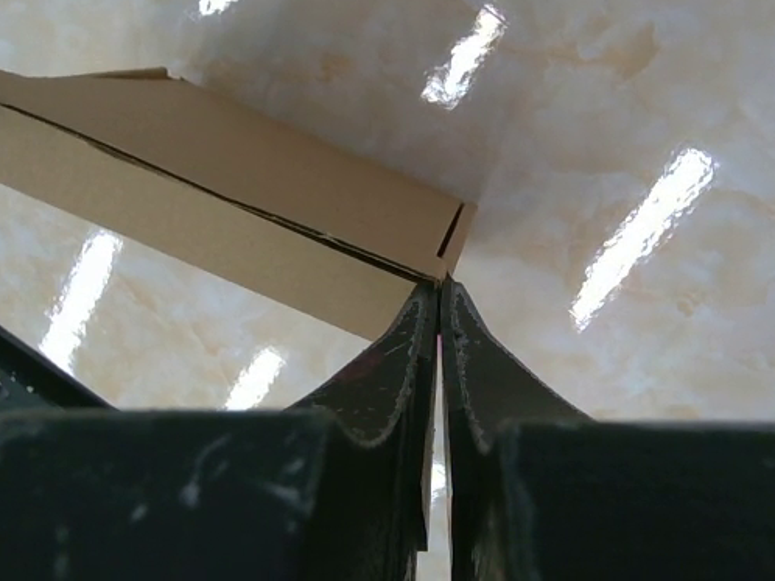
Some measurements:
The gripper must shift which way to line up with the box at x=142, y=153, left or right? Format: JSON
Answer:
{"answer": "left"}
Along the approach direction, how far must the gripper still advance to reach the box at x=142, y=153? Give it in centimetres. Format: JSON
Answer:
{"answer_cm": 3.3}
